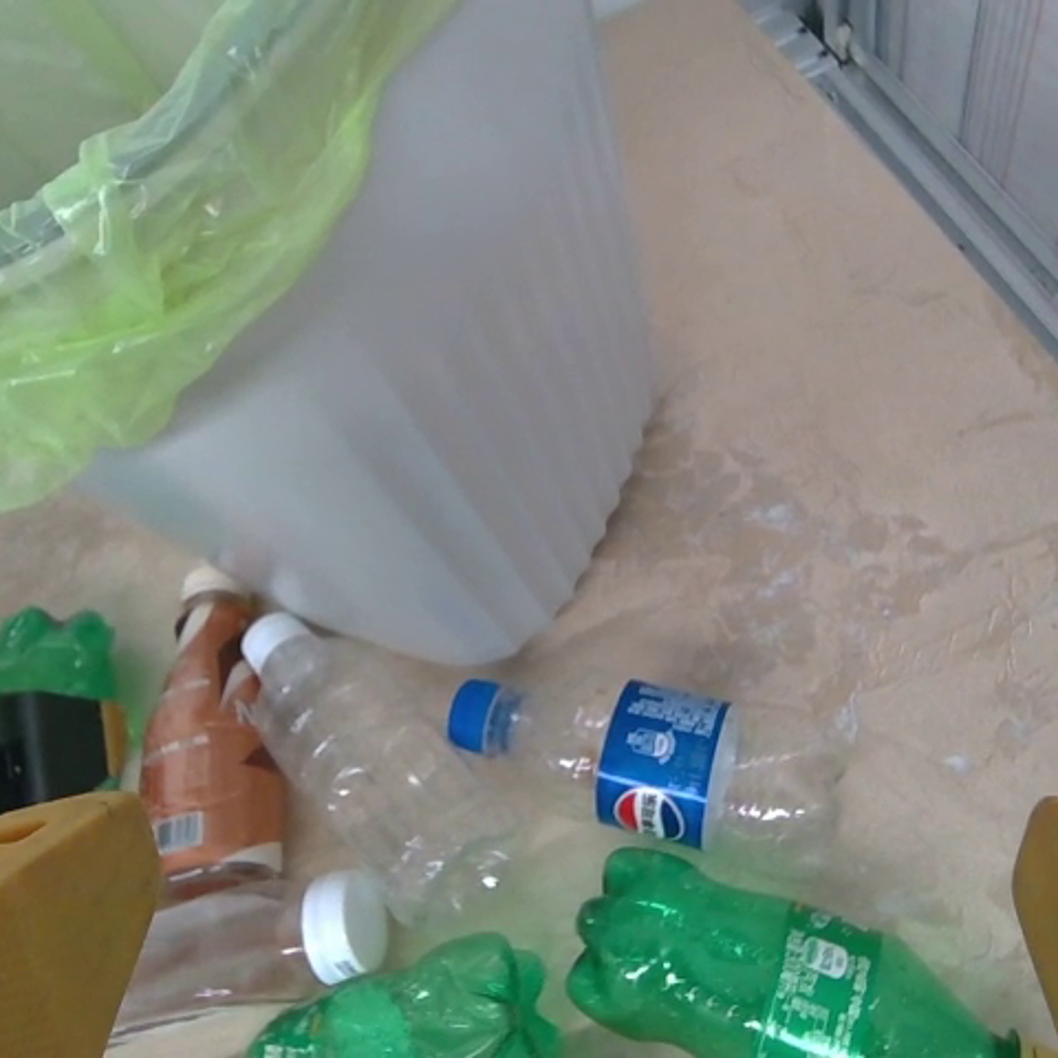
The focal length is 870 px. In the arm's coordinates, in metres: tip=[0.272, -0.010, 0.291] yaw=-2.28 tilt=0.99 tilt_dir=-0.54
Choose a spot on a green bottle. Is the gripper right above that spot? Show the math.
Green bottle: at (695, 964)
Going straight down, the gripper lands at: (759, 944)
Gap right in the image ≈ -0.022 m
Gap up in the image ≈ -0.007 m
Image right, in the arm's axes = (cos(yaw), sin(yaw)) = (cos(-2.28), sin(-2.28)) = (-0.651, -0.759)
Image up, in the arm's axes = (-sin(yaw), cos(yaw)) = (0.759, -0.651)
Move = gap right · image right + gap up · image up = -0.022 · (-0.651, -0.759) + (-0.007) · (0.759, -0.651) = (0.009, 0.021) m
New position = tip + move = (0.272, -0.010) + (0.009, 0.021) = (0.281, 0.011) m
Length of the move = √(0.009² + 0.021²) = 0.023 m
Lined up (within 0.02 m)? 0.023 ≥ 0.02, so no
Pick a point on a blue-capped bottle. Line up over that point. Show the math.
Blue-capped bottle: at (719, 776)
Going straight down, the gripper lands at: (759, 944)
Gap right in the image ≈ -0.009 m
Gap up in the image ≈ 0.054 m
Image right, in the arm's axes = (cos(yaw), sin(yaw)) = (cos(-2.28), sin(-2.28)) = (-0.651, -0.759)
Image up, in the arm's axes = (-sin(yaw), cos(yaw)) = (0.759, -0.651)
Move = gap right · image right + gap up · image up = -0.009 · (-0.651, -0.759) + 0.054 · (0.759, -0.651) = (0.047, -0.028) m
New position = tip + move = (0.272, -0.010) + (0.047, -0.028) = (0.319, -0.038) m
Length of the move = √(0.047² + (-0.028)²) = 0.055 m
Lined up before the move (within 0.02 m)? 0.055 ≥ 0.02, so no
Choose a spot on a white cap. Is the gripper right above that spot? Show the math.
White cap: at (342, 909)
Going straight down, the gripper lands at: (759, 944)
Gap right in the image ≈ -0.156 m
Gap up in the image ≈ 0.013 m
Image right, in the arm's axes = (cos(yaw), sin(yaw)) = (cos(-2.28), sin(-2.28)) = (-0.651, -0.759)
Image up, in the arm's axes = (-sin(yaw), cos(yaw)) = (0.759, -0.651)
Move = gap right · image right + gap up · image up = -0.156 · (-0.651, -0.759) + 0.013 · (0.759, -0.651) = (0.111, 0.110) m
New position = tip + move = (0.272, -0.010) + (0.111, 0.110) = (0.383, 0.100) m
Length of the move = √(0.111² + 0.110²) = 0.156 m
Lined up (within 0.02 m)? 0.156 ≥ 0.02, so no
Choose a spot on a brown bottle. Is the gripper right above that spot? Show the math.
Brown bottle: at (210, 781)
Going straight down, the gripper lands at: (759, 944)
Gap right in the image ≈ -0.219 m
Gap up in the image ≈ 0.062 m
Image right, in the arm's axes = (cos(yaw), sin(yaw)) = (cos(-2.28), sin(-2.28)) = (-0.651, -0.759)
Image up, in the arm's axes = (-sin(yaw), cos(yaw)) = (0.759, -0.651)
Move = gap right · image right + gap up · image up = -0.219 · (-0.651, -0.759) + 0.062 · (0.759, -0.651) = (0.190, 0.126) m
New position = tip + move = (0.272, -0.010) + (0.190, 0.126) = (0.462, 0.116) m
Length of the move = √(0.190² + 0.126²) = 0.228 m
Lined up (within 0.02 m)? 0.228 ≥ 0.02, so no
